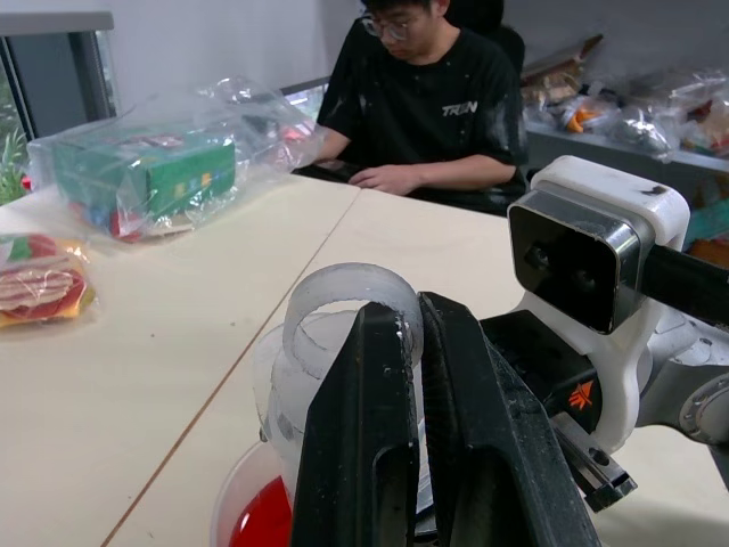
The photo places pixel (50, 99) at a depth of 83.1 centimeters.
Comparing pixel (416, 84) with pixel (41, 296), the nearer to the camera is pixel (41, 296).
The camera depth at pixel (272, 120) is 63.1 centimeters.
The z-distance from the camera to pixel (264, 323) is 40.6 centimeters.
